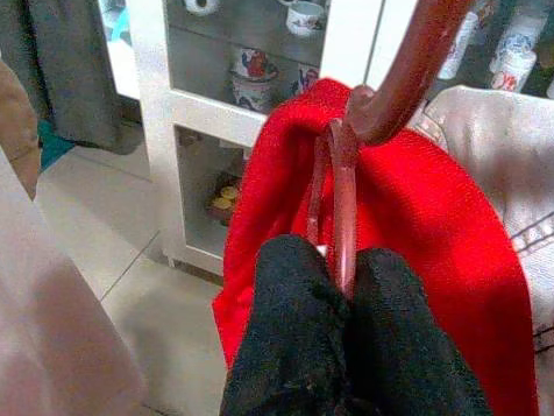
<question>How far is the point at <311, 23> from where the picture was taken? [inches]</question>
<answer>About 27.0 in.</answer>
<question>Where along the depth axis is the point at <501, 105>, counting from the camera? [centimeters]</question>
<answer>About 18.0 cm.</answer>
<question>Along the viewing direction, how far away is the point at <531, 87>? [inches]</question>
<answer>About 25.3 in.</answer>
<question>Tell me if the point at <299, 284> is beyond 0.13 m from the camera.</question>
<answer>No.</answer>
